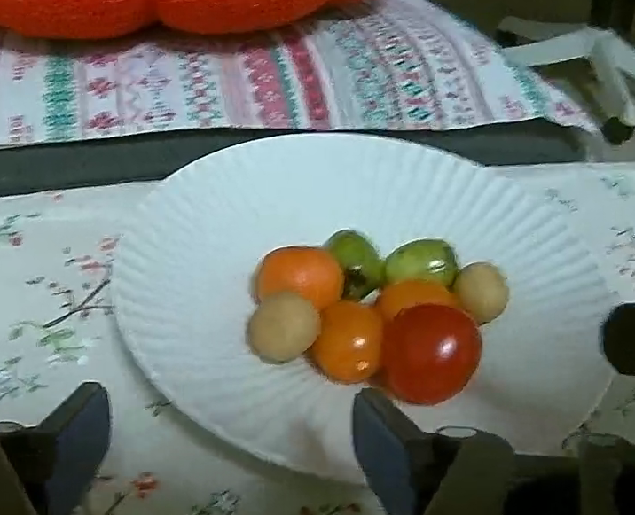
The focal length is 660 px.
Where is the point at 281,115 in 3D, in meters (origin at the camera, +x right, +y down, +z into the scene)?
(-0.020, -0.083, 0.381)

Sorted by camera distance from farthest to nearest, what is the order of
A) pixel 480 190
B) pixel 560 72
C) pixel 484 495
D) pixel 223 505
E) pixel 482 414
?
pixel 560 72 → pixel 480 190 → pixel 482 414 → pixel 223 505 → pixel 484 495

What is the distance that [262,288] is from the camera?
0.274 m

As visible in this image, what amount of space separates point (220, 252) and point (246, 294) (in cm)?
2.4

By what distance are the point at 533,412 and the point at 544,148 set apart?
275mm

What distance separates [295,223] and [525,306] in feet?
0.388

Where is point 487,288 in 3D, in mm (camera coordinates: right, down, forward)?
(73, 13, 278)

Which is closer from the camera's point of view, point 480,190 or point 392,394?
point 392,394

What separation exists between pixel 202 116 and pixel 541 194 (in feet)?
0.726

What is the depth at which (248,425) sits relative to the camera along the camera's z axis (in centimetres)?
20.8

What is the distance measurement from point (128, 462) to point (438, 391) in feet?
0.386

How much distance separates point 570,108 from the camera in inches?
17.59

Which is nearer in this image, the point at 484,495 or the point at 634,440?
the point at 484,495

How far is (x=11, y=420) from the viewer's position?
23.1cm

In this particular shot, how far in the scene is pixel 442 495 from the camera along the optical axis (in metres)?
0.088

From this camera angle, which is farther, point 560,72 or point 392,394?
point 560,72

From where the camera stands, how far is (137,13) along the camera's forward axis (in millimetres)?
361

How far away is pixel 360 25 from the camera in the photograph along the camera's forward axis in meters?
0.453

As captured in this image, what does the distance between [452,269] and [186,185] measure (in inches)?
5.09

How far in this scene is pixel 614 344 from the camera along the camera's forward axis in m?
0.177

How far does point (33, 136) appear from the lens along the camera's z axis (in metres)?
0.337

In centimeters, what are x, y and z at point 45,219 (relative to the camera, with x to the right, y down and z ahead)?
(-13.8, -1.9, 31.7)

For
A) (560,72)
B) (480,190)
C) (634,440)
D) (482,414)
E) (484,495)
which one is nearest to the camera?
(484,495)
